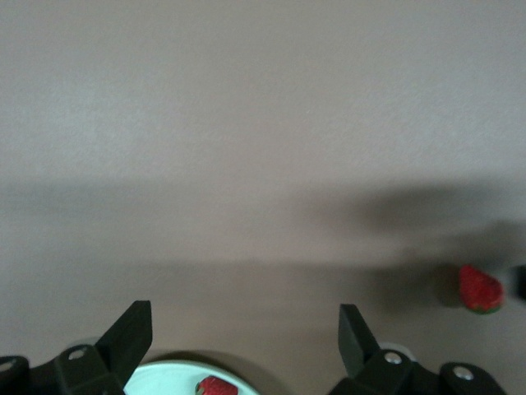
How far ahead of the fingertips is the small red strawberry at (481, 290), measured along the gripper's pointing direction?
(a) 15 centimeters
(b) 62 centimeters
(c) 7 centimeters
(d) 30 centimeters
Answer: c
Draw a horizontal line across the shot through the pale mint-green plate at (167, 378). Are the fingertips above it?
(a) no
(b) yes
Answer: b
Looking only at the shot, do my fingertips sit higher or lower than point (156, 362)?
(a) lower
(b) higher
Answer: b
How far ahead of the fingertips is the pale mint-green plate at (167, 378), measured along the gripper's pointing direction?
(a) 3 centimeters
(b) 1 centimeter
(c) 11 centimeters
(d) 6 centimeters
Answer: c
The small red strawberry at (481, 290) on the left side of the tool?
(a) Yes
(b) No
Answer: b
